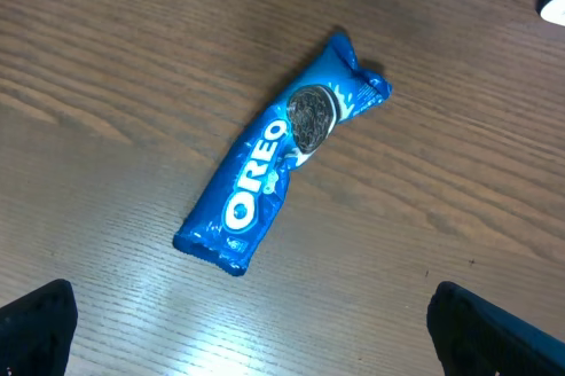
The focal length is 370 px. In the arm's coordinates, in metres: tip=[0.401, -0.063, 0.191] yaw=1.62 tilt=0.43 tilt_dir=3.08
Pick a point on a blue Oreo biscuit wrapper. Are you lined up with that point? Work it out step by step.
Blue Oreo biscuit wrapper: pixel (337, 89)
Going straight down, the gripper lands at: (238, 209)
Error right in the picture ≈ 0.069 m
Error up in the picture ≈ 0.086 m
Picture right, in the arm's axes = (cos(yaw), sin(yaw)) = (cos(1.62), sin(1.62)) = (-0.049, 0.999)
Picture up, in the arm's axes = (-sin(yaw), cos(yaw)) = (-0.999, -0.049)
Move = error right × picture right + error up × picture up = 0.069 × (-0.049, 0.999) + 0.086 × (-0.999, -0.049) = (-0.089, 0.065) m
New position = tip + move = (0.401, -0.063) + (-0.089, 0.065) = (0.312, 0.002) m
Length of the move = √((-0.089)² + 0.065²) = 0.110 m
Lined up (within 0.02 m)? 0.110 ≥ 0.02, so no
